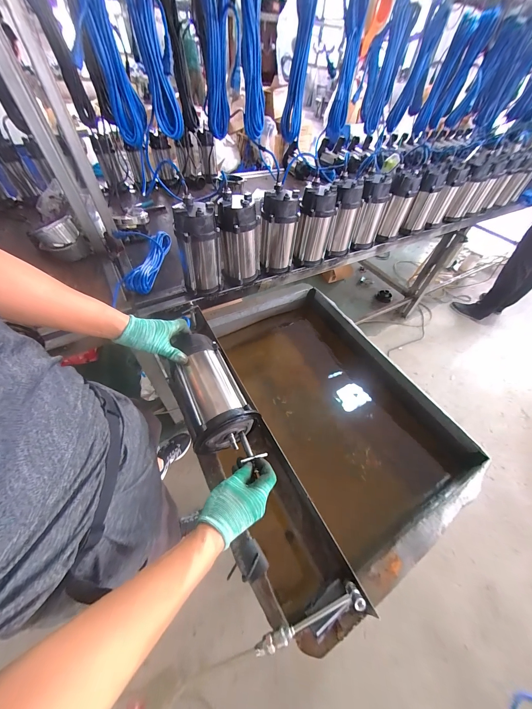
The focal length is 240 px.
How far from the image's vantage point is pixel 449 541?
1.011m

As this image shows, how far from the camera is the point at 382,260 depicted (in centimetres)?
236.1

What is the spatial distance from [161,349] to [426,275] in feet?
5.912

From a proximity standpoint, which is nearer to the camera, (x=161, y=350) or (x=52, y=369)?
(x=52, y=369)

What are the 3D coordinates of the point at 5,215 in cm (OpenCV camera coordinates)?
(-110.6, -59.4, 103.7)

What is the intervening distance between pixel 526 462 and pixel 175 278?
1.934m

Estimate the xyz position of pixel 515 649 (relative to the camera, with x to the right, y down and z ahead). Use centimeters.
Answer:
(88.1, 104.0, 85.1)

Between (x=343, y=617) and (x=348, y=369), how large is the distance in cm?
61.3

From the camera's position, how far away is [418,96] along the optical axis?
1192mm

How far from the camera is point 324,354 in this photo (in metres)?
0.887

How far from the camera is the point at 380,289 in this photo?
6.809ft

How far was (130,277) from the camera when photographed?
780mm

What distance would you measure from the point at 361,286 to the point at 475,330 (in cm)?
89.7

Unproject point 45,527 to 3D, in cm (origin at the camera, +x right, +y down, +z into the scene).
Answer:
(-22.1, 17.4, 24.5)

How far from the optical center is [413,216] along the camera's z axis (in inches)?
41.90

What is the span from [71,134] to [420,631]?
1.975m

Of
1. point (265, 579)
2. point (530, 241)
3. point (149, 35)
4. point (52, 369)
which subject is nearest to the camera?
point (52, 369)

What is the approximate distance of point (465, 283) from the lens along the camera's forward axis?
210.6 cm

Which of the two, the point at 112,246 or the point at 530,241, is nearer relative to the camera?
the point at 112,246

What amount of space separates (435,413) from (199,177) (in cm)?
155.8

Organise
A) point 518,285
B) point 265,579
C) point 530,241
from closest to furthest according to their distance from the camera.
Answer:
point 265,579 < point 530,241 < point 518,285

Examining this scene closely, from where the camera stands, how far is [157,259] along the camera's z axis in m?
0.890

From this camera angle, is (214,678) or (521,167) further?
(521,167)
